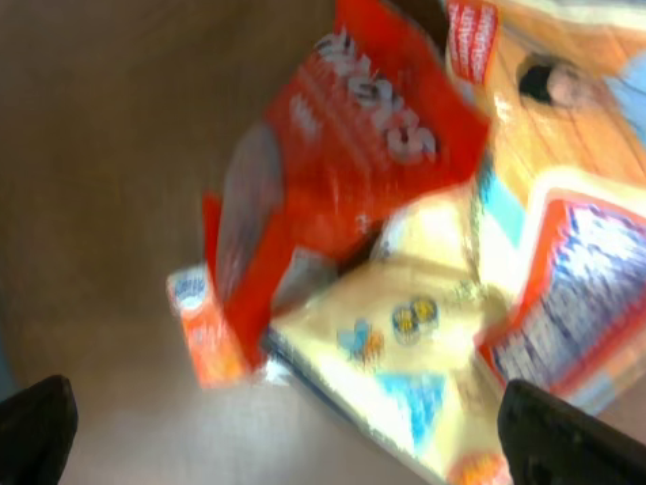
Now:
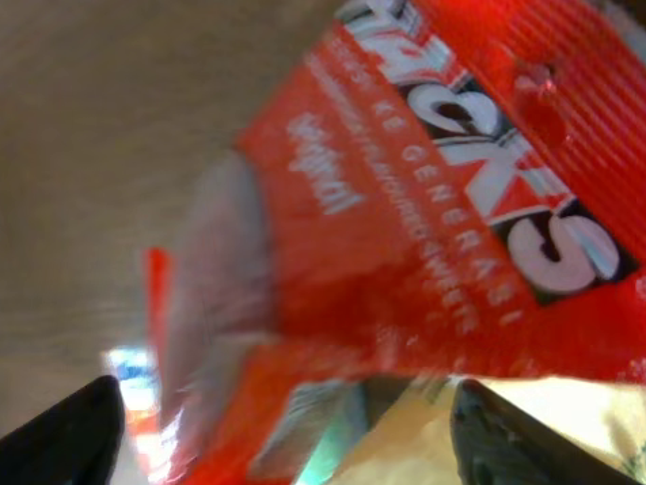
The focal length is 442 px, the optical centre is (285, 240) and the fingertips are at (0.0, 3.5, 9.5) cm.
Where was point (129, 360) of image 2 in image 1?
[183, 279]
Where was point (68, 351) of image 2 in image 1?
[128, 302]
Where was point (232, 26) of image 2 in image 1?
[240, 65]
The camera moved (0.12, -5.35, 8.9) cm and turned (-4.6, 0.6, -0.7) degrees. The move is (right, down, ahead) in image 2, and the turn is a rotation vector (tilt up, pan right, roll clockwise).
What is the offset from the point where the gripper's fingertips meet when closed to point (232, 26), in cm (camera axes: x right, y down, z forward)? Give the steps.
Match in image 1: (240, 65)
Lens distortion: small
Corrected for the turn = (240, 65) rotated by (4.6, -0.6, 0.7) degrees = (236, 22)
Shift in x = 236 - 232 = 4 px, too small to triangulate
Estimated depth ≈ 14.8 cm
Right of the camera = (x - centre x) · depth / focal length = (232 - 285) · 14.8 / 442 = -1.8 cm
Down from the camera = (y - centre y) · depth / focal length = (26 - 240) · 14.8 / 442 = -7.2 cm
Offset = (right, down, depth) - fingertips = (-1.8, -7.2, 14.8) - (0.0, 3.5, 9.5) = (-1.8, -10.7, 5.3) cm
If I closed now, would that point be between the fingertips? no
